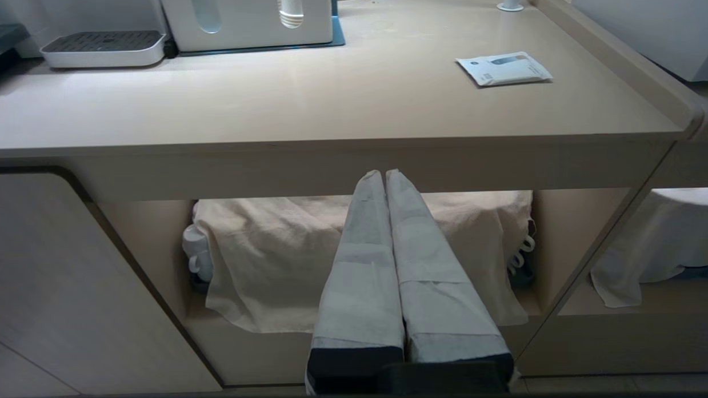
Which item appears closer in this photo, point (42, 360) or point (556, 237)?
point (556, 237)

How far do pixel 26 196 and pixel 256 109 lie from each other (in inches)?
13.75

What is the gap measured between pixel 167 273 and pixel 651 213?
3.316 feet

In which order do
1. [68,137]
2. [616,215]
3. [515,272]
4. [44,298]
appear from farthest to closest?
[515,272] → [44,298] → [616,215] → [68,137]

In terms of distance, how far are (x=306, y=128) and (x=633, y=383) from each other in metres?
1.25

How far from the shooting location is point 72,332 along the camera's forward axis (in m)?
0.79

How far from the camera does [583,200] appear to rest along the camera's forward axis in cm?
67.3

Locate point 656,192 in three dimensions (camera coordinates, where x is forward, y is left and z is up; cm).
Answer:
(75.8, -61.8, 1.4)

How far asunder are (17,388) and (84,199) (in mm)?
879

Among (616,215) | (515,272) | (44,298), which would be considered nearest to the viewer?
(616,215)

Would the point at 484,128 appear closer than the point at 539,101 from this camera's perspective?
Yes

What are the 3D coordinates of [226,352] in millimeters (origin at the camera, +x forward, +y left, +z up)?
(904, 318, -378)

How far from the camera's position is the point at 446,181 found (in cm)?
52.0

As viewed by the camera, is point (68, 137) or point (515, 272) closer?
point (68, 137)

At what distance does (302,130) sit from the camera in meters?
0.48

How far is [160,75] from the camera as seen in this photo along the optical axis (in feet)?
1.98

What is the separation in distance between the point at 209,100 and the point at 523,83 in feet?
1.55

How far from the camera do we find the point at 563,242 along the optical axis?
0.75 m

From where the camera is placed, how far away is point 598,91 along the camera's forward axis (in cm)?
55.1

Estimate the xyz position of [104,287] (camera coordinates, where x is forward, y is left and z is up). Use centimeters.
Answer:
(67.9, 46.4, -16.5)

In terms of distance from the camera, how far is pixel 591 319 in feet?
2.78

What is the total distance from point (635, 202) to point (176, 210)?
33.01 inches

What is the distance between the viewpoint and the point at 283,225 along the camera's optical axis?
0.79 meters
